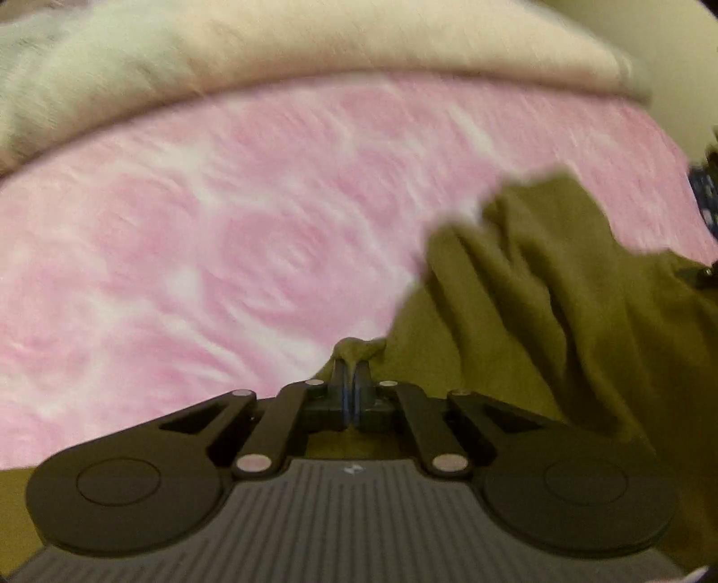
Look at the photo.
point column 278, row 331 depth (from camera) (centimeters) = 20.5
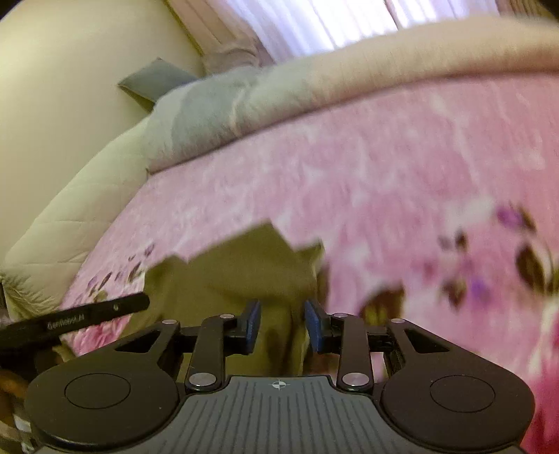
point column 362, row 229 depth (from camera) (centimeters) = 27.3
